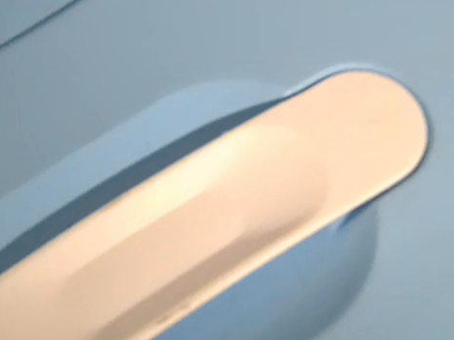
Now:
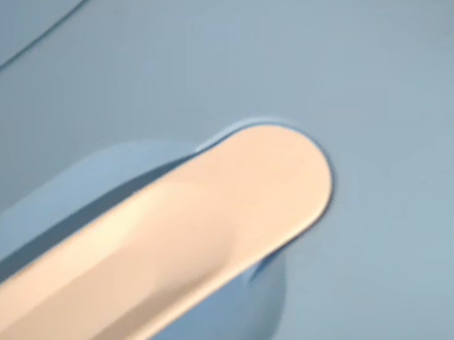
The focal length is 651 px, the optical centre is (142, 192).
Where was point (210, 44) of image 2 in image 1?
out of view
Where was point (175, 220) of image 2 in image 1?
[265, 164]
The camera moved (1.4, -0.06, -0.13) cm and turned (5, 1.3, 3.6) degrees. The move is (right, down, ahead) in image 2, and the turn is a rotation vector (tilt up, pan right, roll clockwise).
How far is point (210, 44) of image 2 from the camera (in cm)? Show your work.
Match in image 1: out of view, so can't triangulate
Depth ≈ 14.5 cm
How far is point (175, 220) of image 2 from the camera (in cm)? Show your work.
Match in image 1: (265, 164)
Lens distortion: small
Without the rotation = (265, 164) rotated by (-5, -1.3, -3.6) degrees = (250, 214)
Shift in x = 250 − 175 = 75 px
Pixels from centre = 250 − 142 = 108 px
Depth = (focal length × move right − pixels from centre × move ahead) / shift = (651 × 1.4 − 108 × (-0.13)) / 75 = (911.4 − (-14.04)) / 75 = 925.44 / 75 = 12.3 cm
